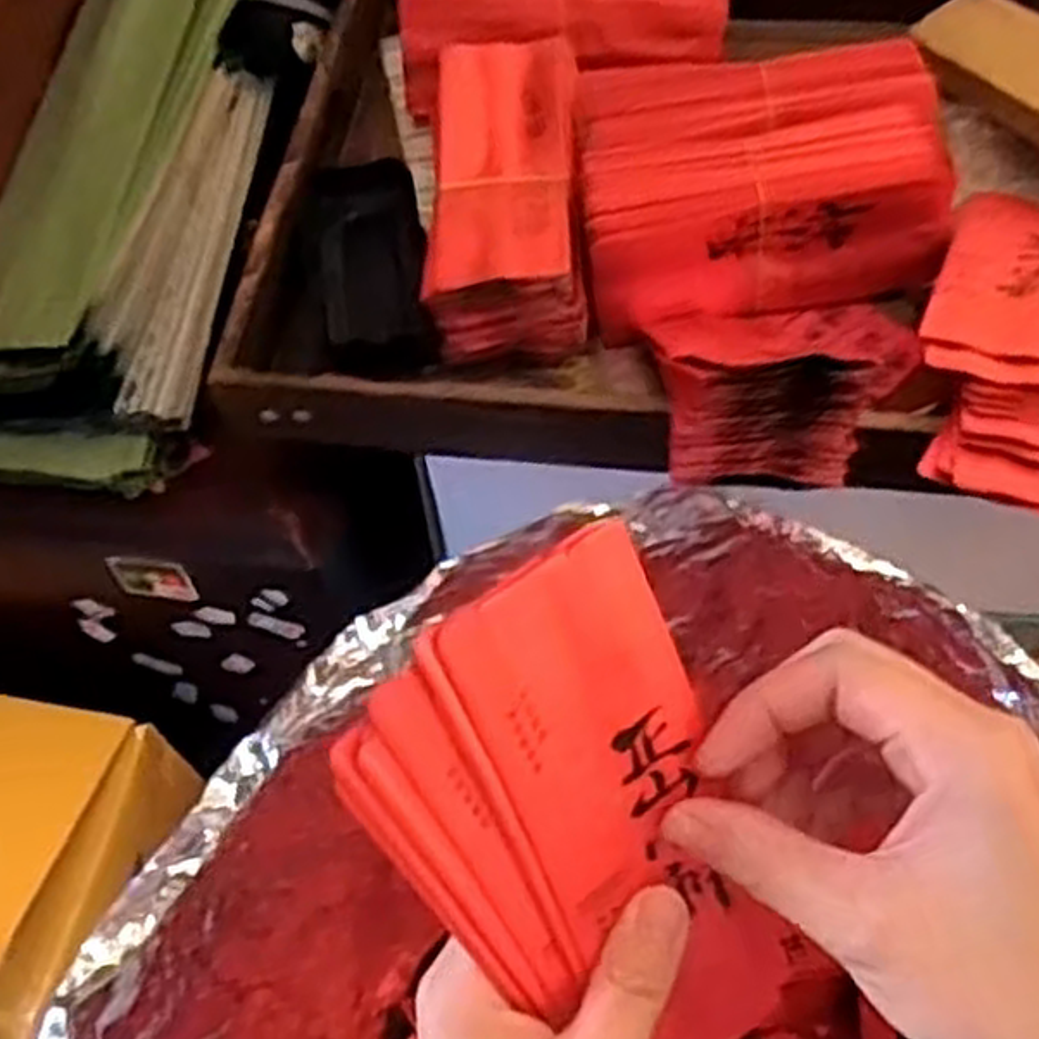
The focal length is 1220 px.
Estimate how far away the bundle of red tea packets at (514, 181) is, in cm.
54.0
